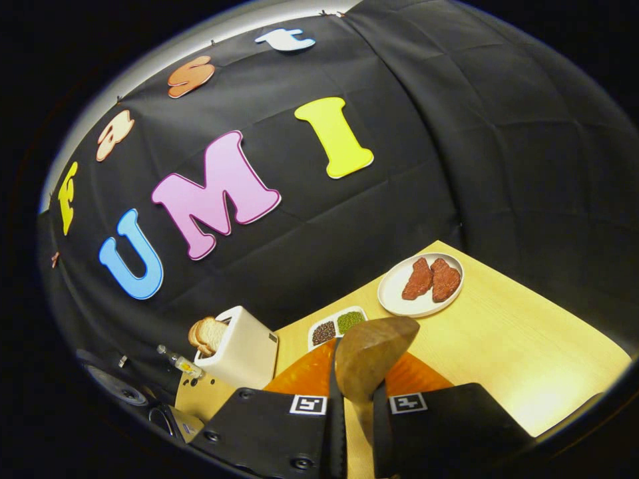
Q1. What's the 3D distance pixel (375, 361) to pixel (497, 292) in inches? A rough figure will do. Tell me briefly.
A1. Straight-line distance, pixel (375, 361) to pixel (497, 292): 17 inches.

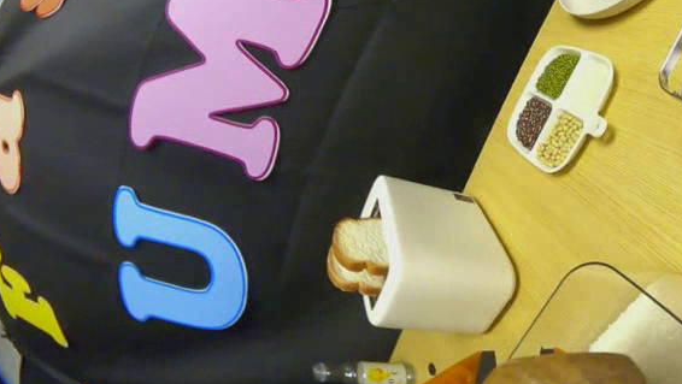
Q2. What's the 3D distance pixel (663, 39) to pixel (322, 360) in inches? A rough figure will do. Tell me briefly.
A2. Straight-line distance, pixel (663, 39) to pixel (322, 360): 35 inches.

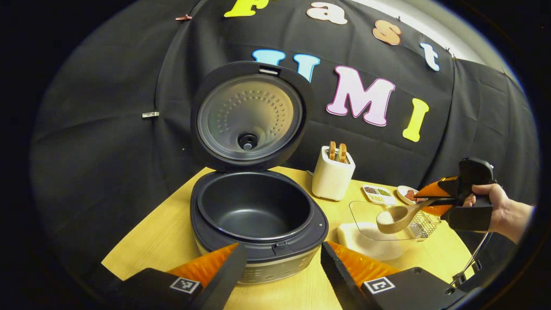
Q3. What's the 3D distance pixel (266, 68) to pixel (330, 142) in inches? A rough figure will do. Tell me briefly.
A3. Straight-line distance, pixel (266, 68) to pixel (330, 142): 17 inches.

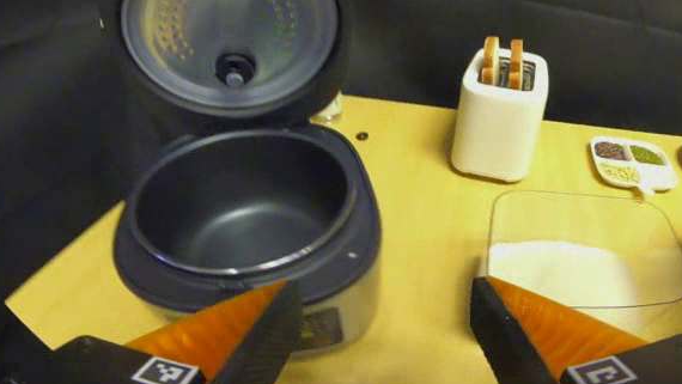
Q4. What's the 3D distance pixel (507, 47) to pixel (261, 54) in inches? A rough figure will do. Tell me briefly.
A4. Straight-line distance, pixel (507, 47) to pixel (261, 54): 22 inches.

